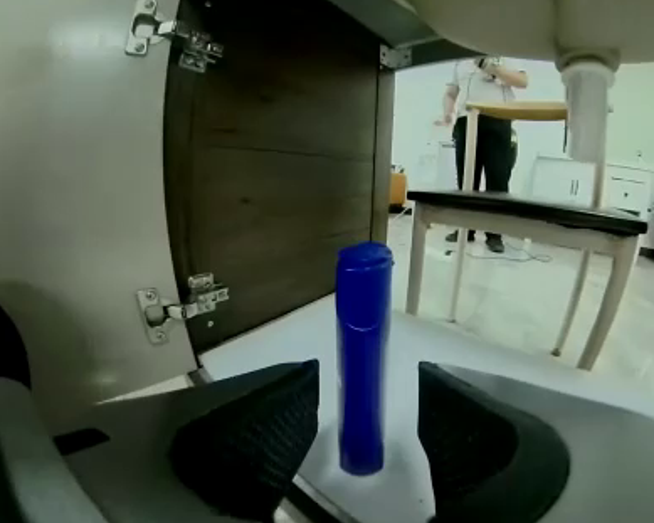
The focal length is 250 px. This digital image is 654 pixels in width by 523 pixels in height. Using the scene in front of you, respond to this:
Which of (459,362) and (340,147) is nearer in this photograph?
(459,362)

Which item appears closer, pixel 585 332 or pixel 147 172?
pixel 147 172

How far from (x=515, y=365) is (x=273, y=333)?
12.72 inches

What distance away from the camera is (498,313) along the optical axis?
0.77 m

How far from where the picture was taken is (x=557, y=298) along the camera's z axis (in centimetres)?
81.4

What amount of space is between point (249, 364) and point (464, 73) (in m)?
2.00

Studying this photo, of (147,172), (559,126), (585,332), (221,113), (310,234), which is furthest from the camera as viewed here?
(559,126)

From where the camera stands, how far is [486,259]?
1.33 metres

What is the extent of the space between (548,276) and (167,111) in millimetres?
1585

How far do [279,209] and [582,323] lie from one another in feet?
3.40

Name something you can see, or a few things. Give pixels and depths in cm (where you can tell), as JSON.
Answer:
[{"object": "cabinet", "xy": [574, 385], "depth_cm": 19.6}, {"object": "blue bottle", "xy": [360, 357]}]

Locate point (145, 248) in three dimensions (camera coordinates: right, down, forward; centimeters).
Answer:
(-18.2, -1.1, 23.2)

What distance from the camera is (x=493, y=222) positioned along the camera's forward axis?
1.064 ft

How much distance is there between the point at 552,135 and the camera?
1617mm

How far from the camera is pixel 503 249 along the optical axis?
147.8 centimetres

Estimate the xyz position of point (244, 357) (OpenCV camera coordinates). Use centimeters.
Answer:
(-10.3, 11.8, 30.4)

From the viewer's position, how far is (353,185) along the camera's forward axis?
1.508 ft

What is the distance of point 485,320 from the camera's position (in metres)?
0.74
